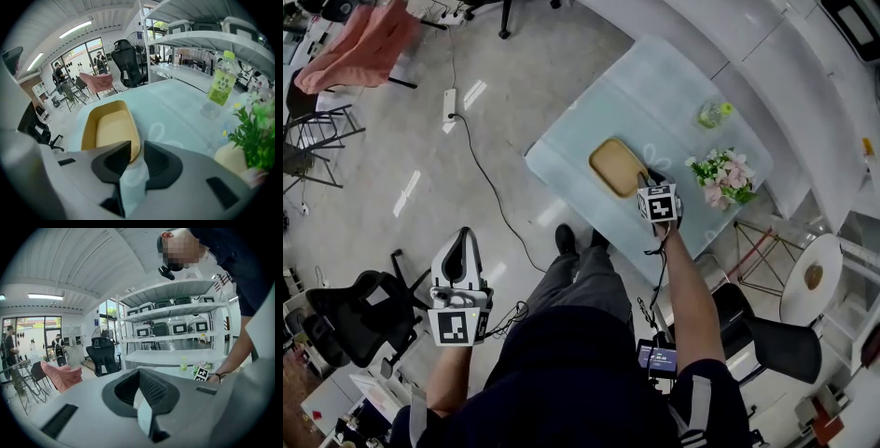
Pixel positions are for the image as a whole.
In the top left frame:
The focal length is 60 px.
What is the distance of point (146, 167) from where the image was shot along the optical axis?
0.340ft

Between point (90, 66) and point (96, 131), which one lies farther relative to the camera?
point (90, 66)

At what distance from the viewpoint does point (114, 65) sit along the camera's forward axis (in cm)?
299.3

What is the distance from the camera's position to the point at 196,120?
0.158 meters

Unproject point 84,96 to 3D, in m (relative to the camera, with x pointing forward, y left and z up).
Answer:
(1.963, 1.947, 0.431)

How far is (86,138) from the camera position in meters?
0.127

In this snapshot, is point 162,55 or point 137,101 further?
point 162,55

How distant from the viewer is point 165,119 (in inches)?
7.18

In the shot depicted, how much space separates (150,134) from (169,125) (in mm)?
60

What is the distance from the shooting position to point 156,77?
1.651 m

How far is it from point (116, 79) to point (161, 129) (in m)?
3.478

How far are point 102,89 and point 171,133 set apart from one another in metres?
1.682

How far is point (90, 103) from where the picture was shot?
1739mm

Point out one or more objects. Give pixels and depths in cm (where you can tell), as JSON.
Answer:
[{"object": "bottle", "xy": [221, 86]}, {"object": "container", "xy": [109, 129], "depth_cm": 16.1}]

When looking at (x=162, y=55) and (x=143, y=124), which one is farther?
(x=162, y=55)

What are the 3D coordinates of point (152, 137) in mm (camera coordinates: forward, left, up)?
(151, -38, -71)

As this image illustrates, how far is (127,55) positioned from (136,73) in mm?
331

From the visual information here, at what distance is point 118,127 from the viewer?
162 millimetres
